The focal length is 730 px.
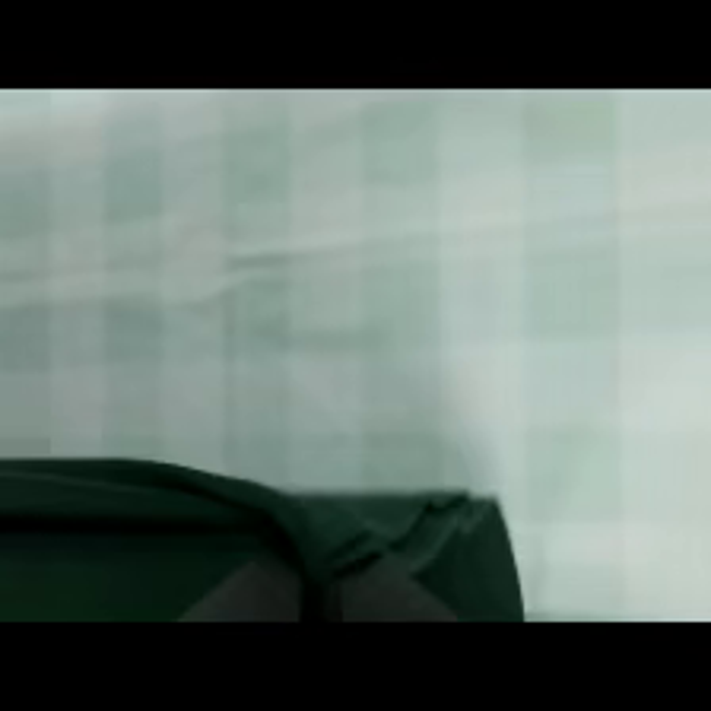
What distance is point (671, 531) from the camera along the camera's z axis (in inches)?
12.57

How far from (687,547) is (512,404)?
96 mm

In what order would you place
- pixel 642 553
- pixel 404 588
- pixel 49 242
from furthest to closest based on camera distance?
pixel 49 242 > pixel 642 553 > pixel 404 588

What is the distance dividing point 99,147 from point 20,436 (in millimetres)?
183

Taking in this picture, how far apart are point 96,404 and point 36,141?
0.170 metres

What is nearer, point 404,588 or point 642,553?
point 404,588

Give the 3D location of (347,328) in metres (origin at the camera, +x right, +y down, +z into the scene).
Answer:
(0.020, -0.035, 0.378)

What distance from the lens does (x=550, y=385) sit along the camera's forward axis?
0.342m

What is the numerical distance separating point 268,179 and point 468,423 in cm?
17.0

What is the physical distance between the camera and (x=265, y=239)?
39.6 centimetres

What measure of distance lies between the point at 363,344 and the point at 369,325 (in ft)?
0.034

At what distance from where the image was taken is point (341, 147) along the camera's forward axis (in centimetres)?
38.3

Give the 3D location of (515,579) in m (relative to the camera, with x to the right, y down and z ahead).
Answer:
(0.099, 0.088, 0.347)

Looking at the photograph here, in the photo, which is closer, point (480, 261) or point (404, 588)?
point (404, 588)

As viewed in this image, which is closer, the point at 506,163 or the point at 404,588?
the point at 404,588

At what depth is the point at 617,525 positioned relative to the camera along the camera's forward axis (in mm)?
328

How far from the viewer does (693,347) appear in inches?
12.57

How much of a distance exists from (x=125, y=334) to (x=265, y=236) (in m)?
0.103

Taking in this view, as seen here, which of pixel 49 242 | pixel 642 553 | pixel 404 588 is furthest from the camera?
pixel 49 242

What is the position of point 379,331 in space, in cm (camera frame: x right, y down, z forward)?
(3.6, -3.2, 37.2)

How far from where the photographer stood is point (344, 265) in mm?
379

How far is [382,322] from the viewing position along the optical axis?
0.372m

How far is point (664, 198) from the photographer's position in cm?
32.6
